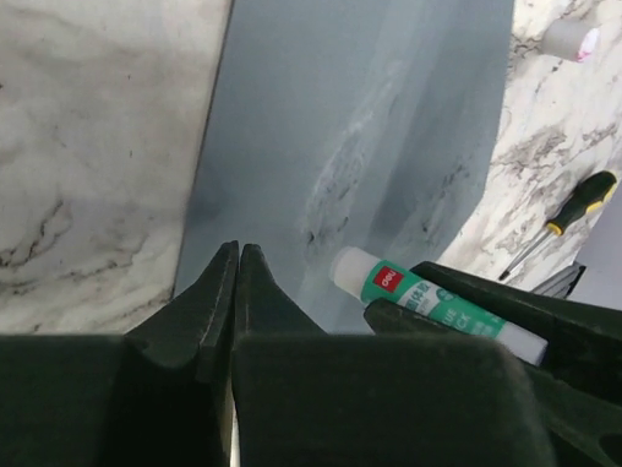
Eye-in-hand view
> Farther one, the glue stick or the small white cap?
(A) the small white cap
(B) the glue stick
A
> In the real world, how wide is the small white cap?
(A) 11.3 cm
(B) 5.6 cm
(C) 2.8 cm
C
